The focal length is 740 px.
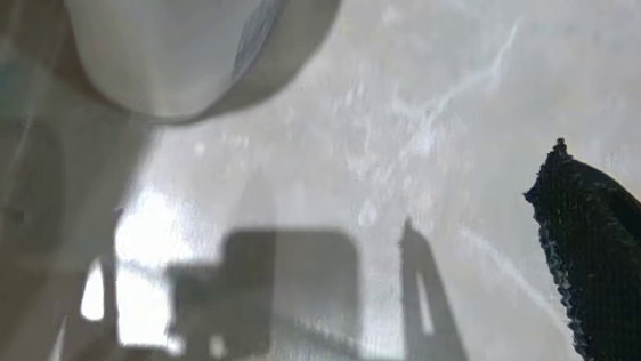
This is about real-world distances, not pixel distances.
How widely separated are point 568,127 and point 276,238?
0.12 m

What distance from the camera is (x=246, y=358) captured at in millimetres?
257

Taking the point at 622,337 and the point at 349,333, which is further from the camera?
the point at 349,333

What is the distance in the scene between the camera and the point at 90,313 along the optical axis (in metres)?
0.25

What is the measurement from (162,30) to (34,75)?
0.264ft

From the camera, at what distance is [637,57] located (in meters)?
0.32

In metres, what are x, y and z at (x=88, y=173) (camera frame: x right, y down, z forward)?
(-0.083, -0.003, 0.257)

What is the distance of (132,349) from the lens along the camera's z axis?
0.25m

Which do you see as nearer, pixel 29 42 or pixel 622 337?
pixel 622 337

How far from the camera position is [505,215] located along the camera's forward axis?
29.2 centimetres

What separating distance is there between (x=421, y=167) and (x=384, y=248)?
3.4 cm

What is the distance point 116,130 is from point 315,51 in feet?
0.27

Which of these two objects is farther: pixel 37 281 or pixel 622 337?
pixel 37 281

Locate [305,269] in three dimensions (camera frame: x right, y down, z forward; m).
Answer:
(-0.006, 0.032, 0.269)

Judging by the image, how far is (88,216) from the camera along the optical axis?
254mm

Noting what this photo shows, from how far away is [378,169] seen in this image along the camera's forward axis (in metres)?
0.28

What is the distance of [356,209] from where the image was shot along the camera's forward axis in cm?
27.8

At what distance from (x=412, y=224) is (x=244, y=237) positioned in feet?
0.20

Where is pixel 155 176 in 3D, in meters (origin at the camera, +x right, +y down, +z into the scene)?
(-0.059, -0.001, 0.264)

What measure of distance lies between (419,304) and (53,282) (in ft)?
0.43

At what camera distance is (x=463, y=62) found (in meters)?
0.30
